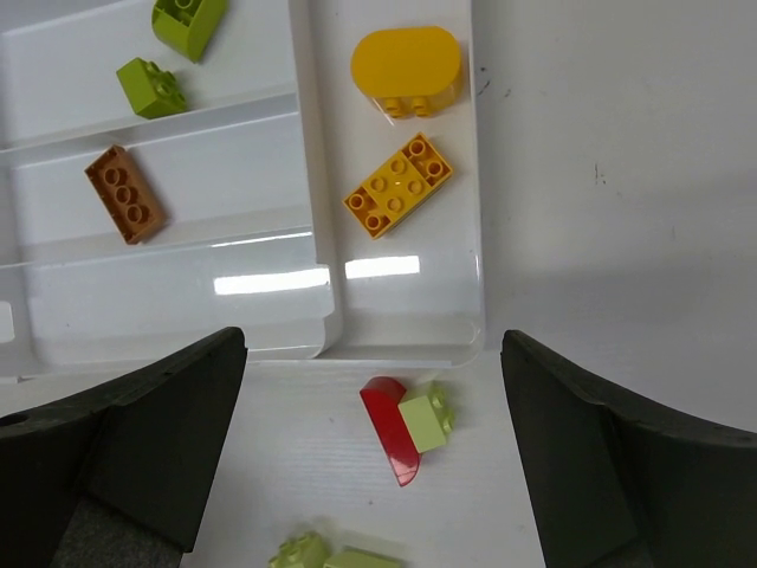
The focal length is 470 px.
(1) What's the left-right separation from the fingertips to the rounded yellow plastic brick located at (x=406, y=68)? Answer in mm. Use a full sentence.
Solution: The horizontal offset in the image from the tool tip to the rounded yellow plastic brick located at (x=406, y=68) is 14 mm to the right.
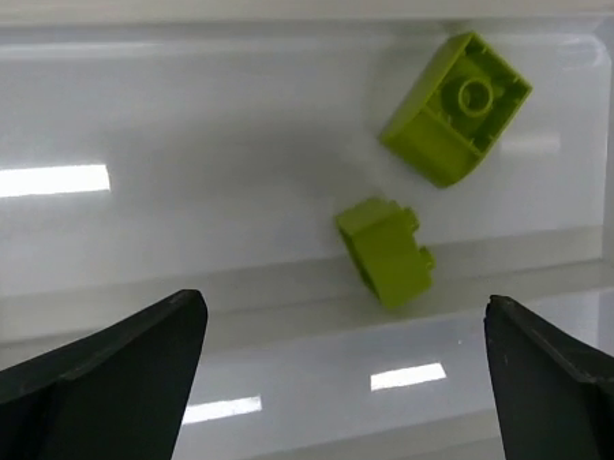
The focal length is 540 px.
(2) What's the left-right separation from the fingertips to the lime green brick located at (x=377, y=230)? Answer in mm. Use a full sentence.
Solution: The horizontal offset in the image from the tool tip to the lime green brick located at (x=377, y=230) is 11 mm to the right.
